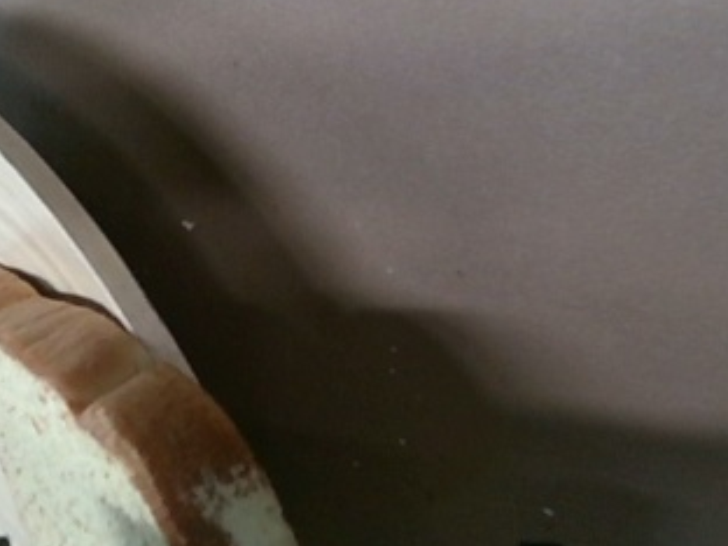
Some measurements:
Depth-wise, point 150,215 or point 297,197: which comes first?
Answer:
Point 297,197
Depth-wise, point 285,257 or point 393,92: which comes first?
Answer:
Point 393,92
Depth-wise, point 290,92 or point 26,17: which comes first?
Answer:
Point 290,92
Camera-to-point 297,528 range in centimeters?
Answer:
Roughly 23 centimetres
